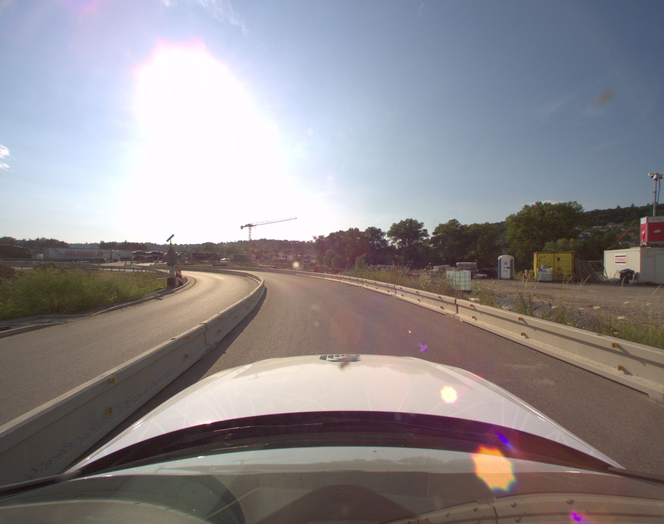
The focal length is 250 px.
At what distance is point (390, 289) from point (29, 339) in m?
10.7

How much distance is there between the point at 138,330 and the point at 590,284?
27.3 metres

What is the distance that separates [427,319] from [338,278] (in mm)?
12765

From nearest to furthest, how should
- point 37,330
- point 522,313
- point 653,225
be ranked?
1. point 522,313
2. point 37,330
3. point 653,225

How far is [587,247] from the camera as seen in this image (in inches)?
3111

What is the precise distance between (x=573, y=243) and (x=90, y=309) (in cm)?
10688

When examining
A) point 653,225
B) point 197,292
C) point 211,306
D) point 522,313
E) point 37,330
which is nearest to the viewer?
point 522,313

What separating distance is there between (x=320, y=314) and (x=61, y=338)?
239 inches

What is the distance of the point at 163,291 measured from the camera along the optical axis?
1512 cm

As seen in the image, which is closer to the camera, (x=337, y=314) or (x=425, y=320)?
(x=425, y=320)

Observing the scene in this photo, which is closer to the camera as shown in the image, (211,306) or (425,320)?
(425,320)

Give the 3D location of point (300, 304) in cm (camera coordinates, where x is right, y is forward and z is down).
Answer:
(-132, 908, 160)

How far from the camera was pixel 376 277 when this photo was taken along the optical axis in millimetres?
13739

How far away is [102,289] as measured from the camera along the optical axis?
10119 millimetres

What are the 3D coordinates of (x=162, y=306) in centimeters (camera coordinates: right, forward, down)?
(-679, 969, 178)

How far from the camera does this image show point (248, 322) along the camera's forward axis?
21.4 feet

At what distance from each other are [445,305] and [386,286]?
4.42m

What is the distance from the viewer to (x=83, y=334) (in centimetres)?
594

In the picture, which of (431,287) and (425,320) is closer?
(425,320)

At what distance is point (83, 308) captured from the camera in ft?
30.1

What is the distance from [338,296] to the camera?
11.0m

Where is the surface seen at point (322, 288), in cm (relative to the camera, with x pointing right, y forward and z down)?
(-82, 1426, 160)

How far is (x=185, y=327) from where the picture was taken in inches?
244
